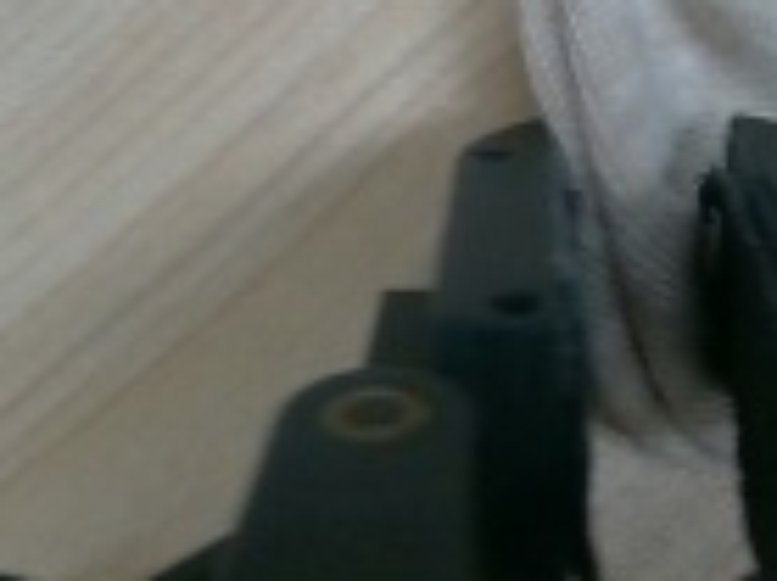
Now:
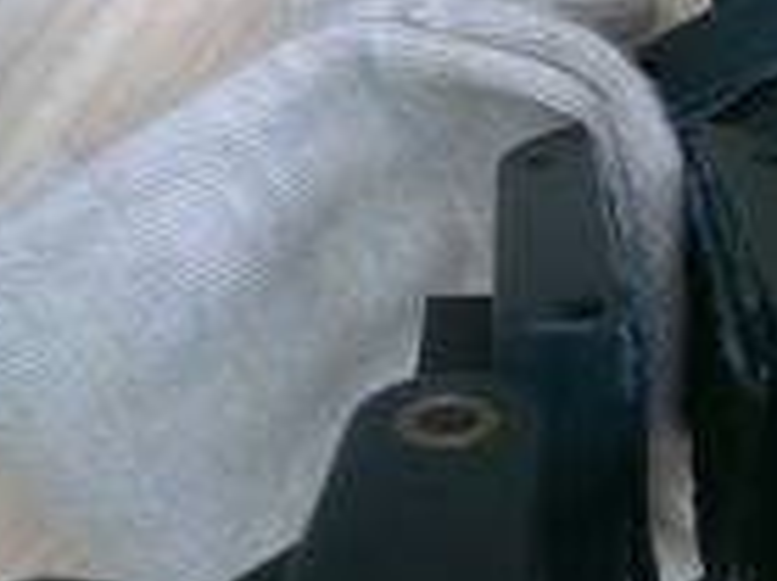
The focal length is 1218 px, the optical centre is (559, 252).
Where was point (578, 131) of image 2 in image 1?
moved
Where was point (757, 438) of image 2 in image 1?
on the gripper
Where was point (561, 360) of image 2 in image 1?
on the gripper
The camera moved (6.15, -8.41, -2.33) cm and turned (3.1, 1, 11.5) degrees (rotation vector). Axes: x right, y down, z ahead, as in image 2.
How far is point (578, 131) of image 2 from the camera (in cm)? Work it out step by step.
In image 1: it moved, so can't triangulate
Estimated depth: about 11.1 cm
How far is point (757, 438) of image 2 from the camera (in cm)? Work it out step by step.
In image 1: it moves with the camera, so can't triangulate
Estimated depth: about 8.2 cm
